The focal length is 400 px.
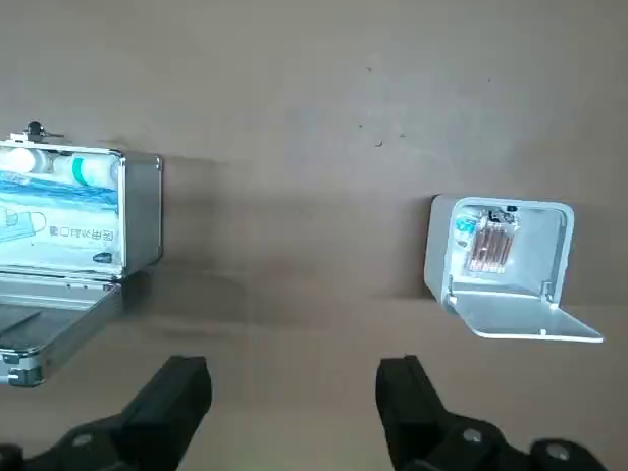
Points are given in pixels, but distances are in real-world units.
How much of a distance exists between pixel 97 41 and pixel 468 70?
1.702 ft

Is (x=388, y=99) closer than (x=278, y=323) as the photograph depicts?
Yes

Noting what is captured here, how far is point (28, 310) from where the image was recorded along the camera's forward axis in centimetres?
45.7

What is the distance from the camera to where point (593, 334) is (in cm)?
40.2

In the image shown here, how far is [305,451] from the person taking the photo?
0.658 m

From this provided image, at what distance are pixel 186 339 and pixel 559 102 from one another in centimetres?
65.9

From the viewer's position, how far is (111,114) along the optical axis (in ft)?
1.874

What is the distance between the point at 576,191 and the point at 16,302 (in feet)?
2.500

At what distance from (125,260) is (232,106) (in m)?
0.256

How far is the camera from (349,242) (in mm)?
593

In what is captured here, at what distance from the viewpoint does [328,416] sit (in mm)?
646

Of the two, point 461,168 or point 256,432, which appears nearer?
point 461,168

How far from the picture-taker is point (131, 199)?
488mm

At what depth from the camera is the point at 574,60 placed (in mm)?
538

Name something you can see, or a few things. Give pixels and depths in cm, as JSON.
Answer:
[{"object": "open medical kit", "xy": [142, 212], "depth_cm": 52.4}, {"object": "open waste bin", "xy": [432, 253], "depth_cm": 54.9}, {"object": "rigid medicine bottle", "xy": [77, 170], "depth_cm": 48.0}, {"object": "cotton swabs", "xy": [489, 243], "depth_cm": 57.3}, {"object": "table", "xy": [297, 85], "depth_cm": 55.6}]

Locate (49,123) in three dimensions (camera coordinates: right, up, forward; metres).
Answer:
(-0.384, 0.162, 0.576)

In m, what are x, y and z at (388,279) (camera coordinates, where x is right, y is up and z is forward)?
(0.115, -0.068, 0.602)
